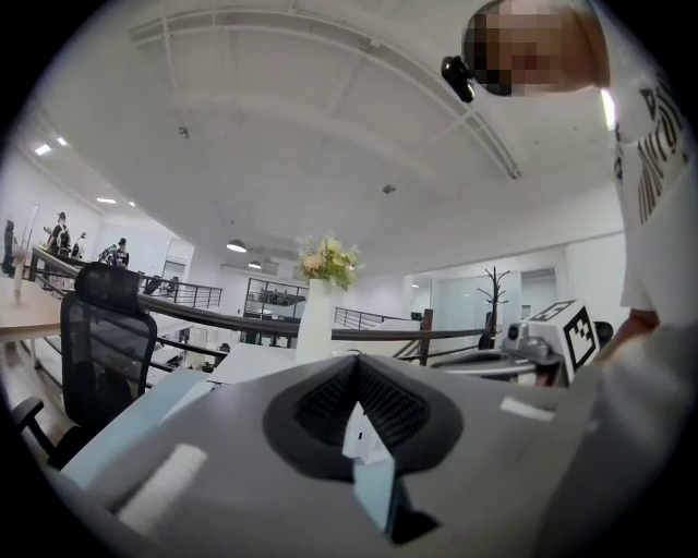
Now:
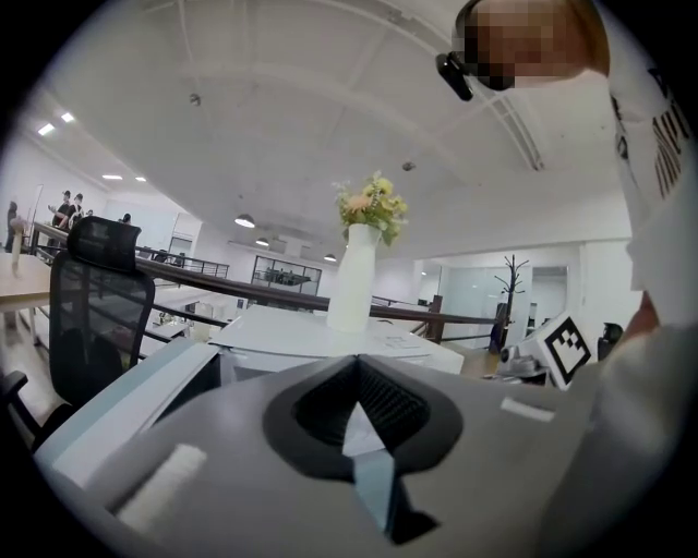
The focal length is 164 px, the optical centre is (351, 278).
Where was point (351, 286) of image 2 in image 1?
[312, 329]
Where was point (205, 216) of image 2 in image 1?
[198, 241]
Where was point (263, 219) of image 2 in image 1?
[255, 243]
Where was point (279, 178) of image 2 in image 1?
[268, 203]
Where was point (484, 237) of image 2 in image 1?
[468, 248]
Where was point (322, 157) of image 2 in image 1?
[307, 183]
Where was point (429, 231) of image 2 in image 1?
[415, 247]
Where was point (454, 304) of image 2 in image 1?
[446, 315]
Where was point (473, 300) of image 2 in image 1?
[467, 308]
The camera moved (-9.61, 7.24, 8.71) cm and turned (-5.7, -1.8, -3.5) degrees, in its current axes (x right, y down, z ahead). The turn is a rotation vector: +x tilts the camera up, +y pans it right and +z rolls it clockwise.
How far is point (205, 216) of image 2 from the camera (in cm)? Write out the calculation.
Match in image 1: (198, 241)
Lens distortion: too large to triangulate
Estimated depth ≈ 370.0 cm
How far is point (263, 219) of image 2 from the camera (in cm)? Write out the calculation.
Match in image 1: (255, 243)
Lens distortion: too large to triangulate
Estimated depth ≈ 475.4 cm
